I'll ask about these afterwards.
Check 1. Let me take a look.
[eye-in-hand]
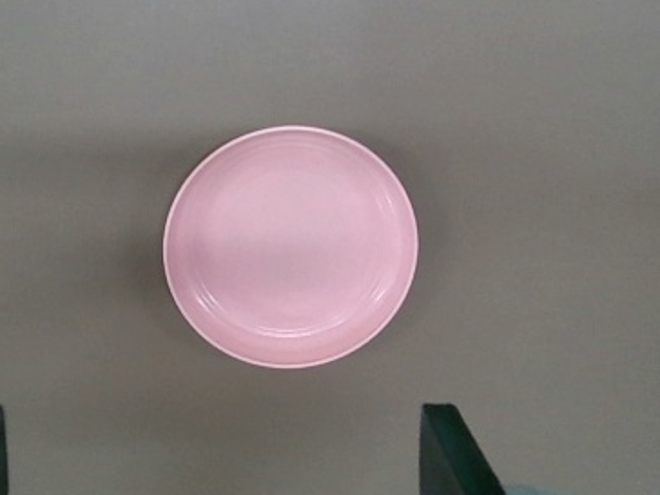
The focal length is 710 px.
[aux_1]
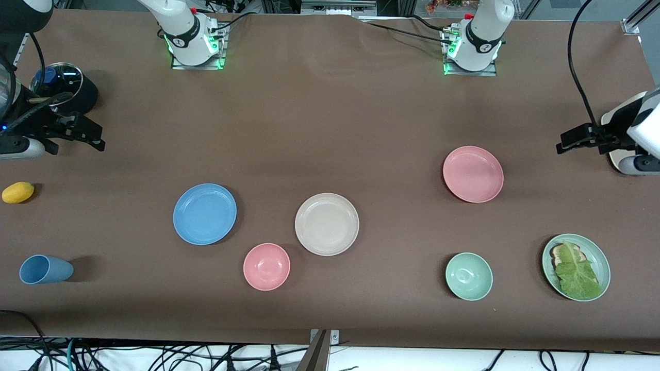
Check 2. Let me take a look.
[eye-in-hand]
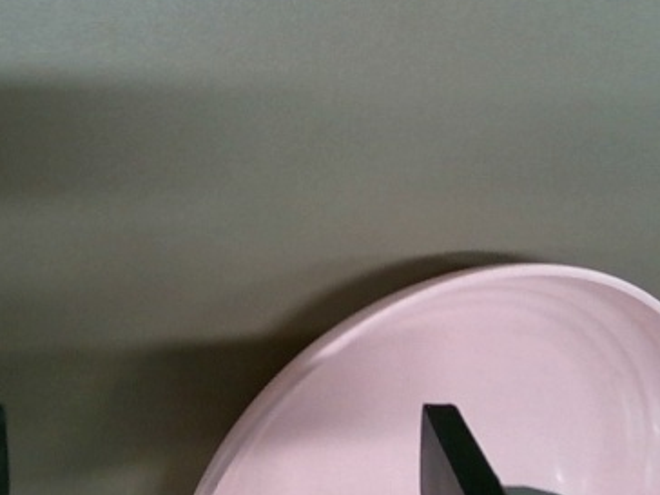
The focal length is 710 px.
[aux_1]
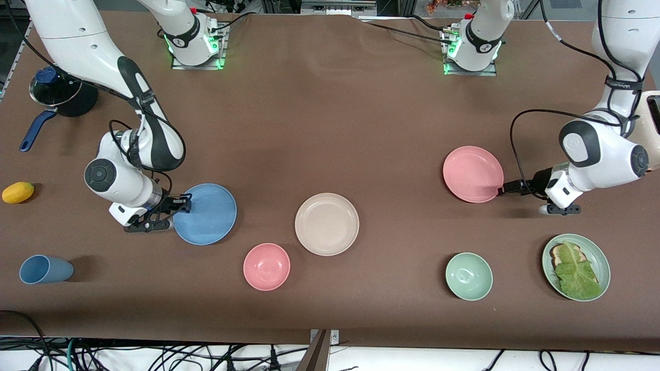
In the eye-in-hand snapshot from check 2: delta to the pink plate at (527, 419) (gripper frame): right: 10.1 centimetres, then down: 3.4 centimetres, then forward: 6.9 centimetres
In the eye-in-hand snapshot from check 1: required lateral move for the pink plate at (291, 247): right
